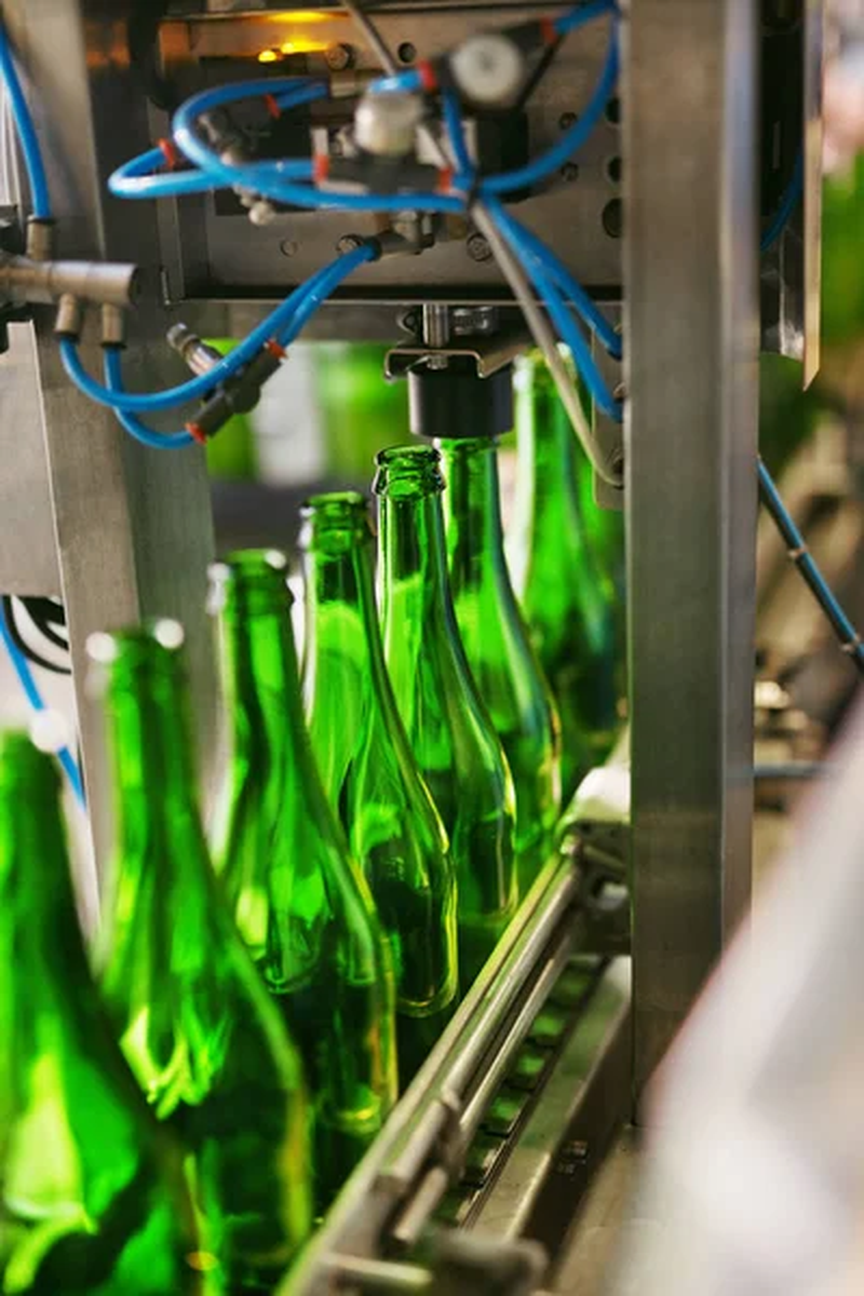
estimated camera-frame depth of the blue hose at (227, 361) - 42.9 inches
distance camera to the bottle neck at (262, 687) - 40.1 inches
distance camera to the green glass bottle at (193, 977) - 40.1 inches
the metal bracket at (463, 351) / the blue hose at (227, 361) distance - 5.6 inches
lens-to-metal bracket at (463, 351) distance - 46.7 inches
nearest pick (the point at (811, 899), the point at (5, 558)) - the point at (811, 899)
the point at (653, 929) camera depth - 42.9 inches
